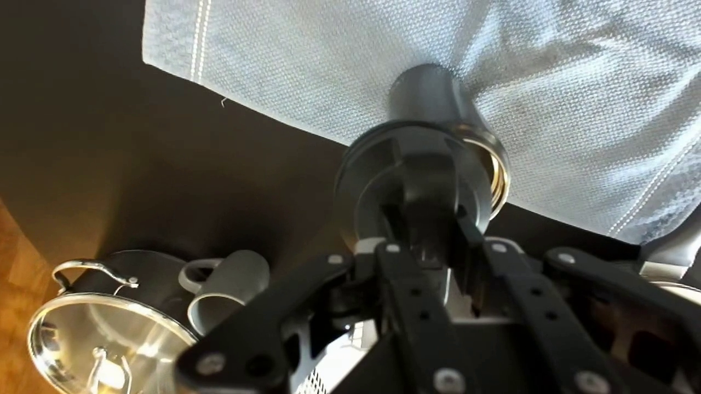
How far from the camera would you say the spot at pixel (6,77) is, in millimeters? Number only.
475
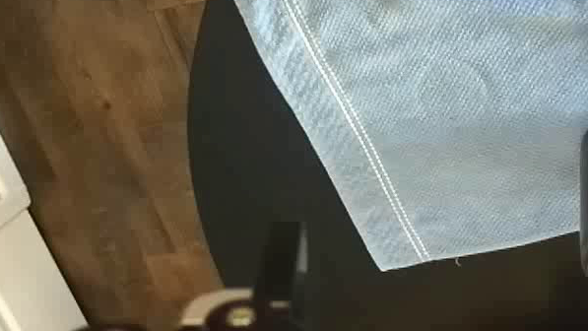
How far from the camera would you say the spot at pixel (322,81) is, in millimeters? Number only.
772
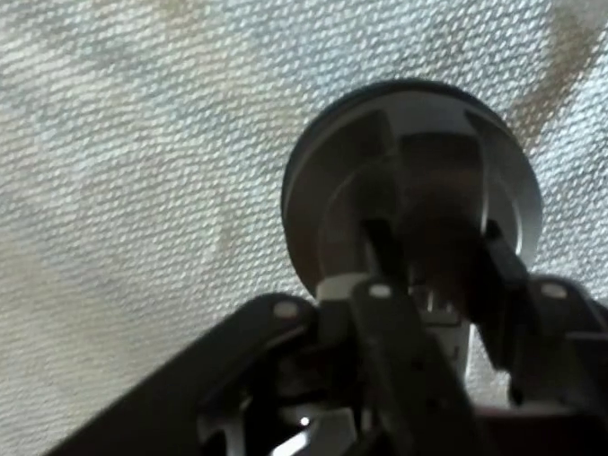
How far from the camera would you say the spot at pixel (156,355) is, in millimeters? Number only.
350
